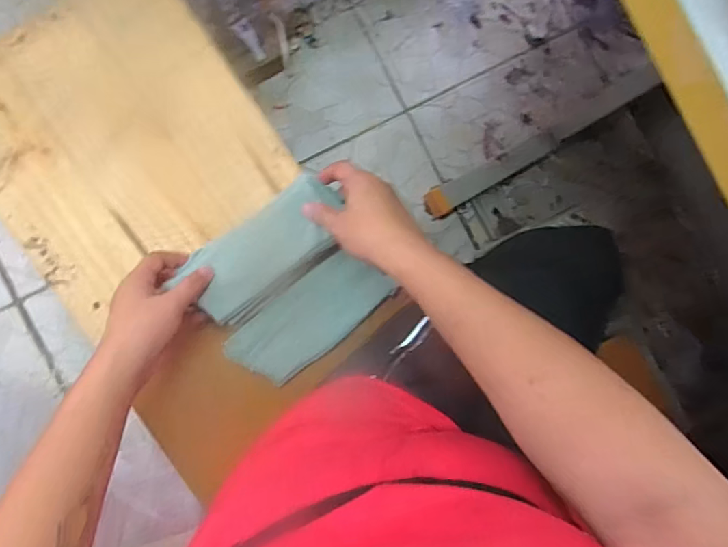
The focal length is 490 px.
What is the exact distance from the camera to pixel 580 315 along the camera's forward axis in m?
0.580

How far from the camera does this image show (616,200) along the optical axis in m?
1.087

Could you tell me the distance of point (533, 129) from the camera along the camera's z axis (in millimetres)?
1043

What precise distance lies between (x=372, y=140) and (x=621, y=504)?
86.1 centimetres

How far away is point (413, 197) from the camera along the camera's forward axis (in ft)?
3.359

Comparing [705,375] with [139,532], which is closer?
[139,532]

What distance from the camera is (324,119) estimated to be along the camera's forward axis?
1013mm

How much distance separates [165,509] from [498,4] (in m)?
1.161

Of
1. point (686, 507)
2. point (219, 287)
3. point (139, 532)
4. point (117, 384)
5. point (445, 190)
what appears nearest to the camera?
point (686, 507)

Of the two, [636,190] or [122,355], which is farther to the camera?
[636,190]

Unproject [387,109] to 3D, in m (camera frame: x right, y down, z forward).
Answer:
(0.047, -0.344, 1.034)

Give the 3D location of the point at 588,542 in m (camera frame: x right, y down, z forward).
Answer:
(0.132, 0.158, 0.296)

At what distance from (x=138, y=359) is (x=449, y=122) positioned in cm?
82.3

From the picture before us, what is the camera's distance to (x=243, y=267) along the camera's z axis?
0.488 m

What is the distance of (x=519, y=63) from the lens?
3.489 ft

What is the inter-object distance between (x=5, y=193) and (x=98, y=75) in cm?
16.1

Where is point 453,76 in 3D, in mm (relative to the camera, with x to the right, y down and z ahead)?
(187, -415, 1046)

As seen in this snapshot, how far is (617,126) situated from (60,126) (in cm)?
99.8

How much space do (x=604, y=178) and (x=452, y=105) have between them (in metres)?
0.368

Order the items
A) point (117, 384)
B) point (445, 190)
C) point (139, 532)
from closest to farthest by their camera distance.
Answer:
point (117, 384)
point (139, 532)
point (445, 190)

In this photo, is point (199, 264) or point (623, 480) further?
point (199, 264)

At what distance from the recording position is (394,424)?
40.0cm

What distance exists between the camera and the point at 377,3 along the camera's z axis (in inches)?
40.22
